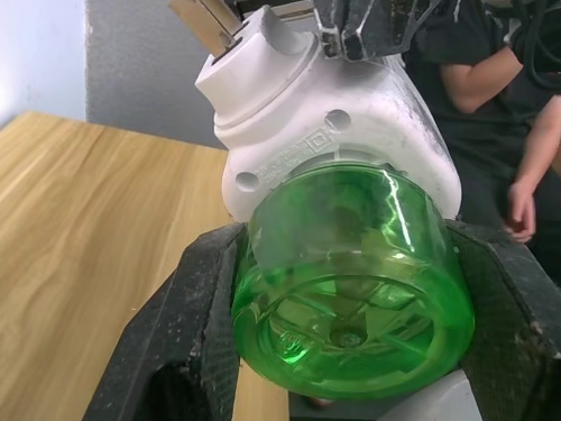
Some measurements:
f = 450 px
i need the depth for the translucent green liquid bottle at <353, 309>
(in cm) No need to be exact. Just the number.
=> 8
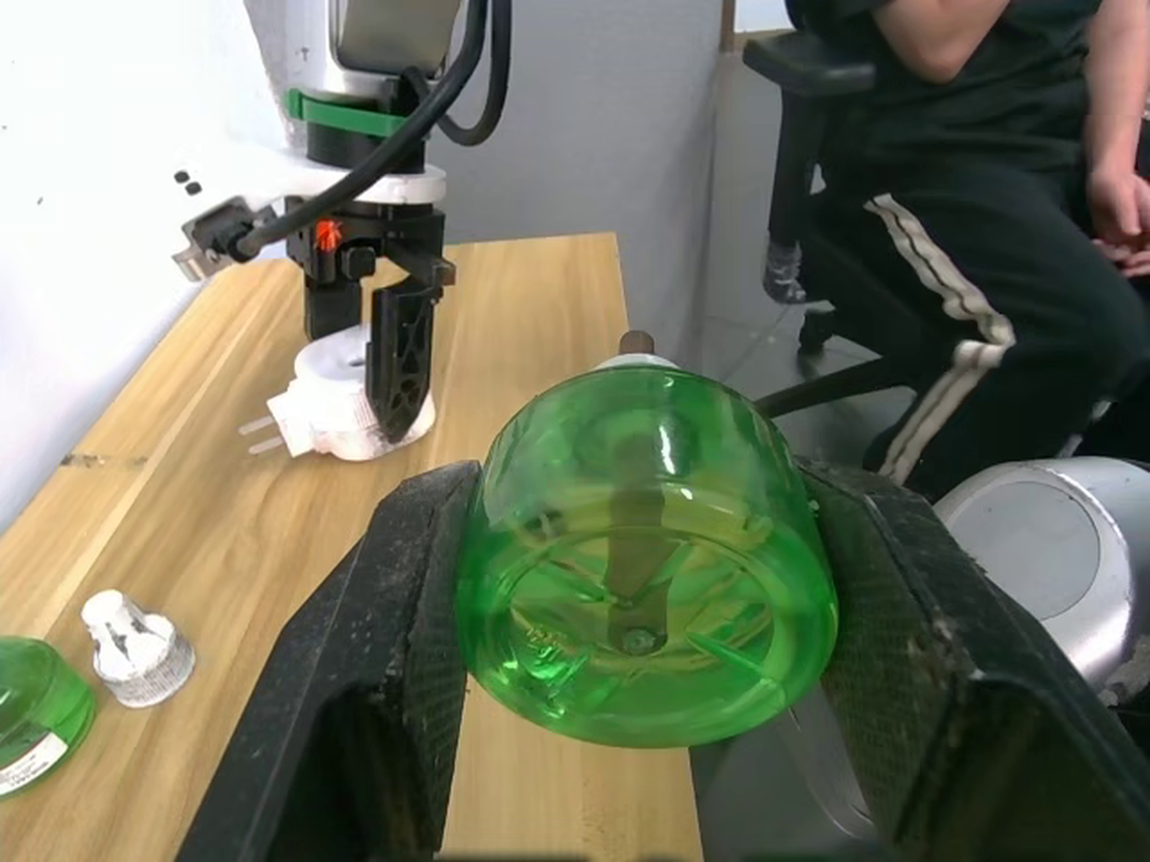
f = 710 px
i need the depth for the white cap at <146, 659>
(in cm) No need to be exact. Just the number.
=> 24
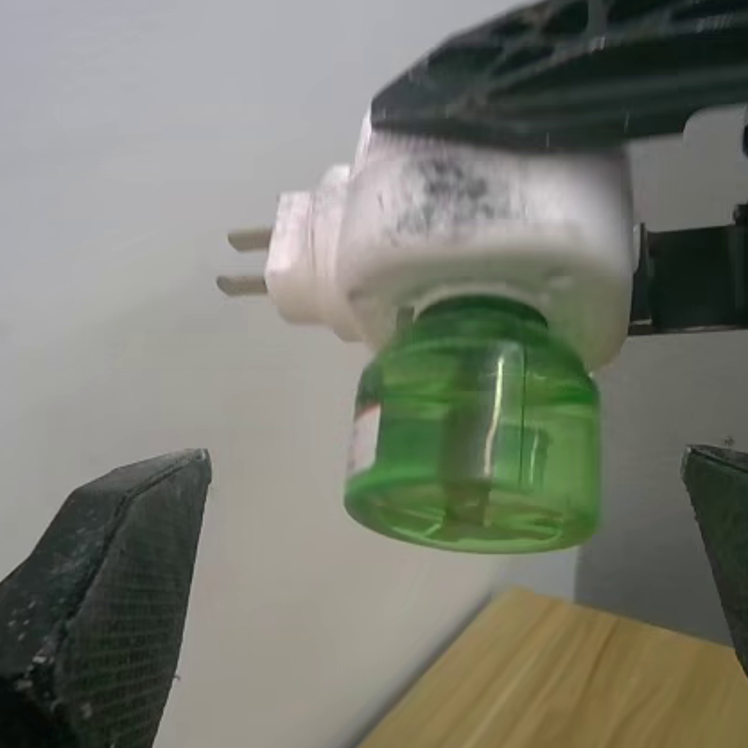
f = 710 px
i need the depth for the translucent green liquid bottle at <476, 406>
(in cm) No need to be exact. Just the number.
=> 10
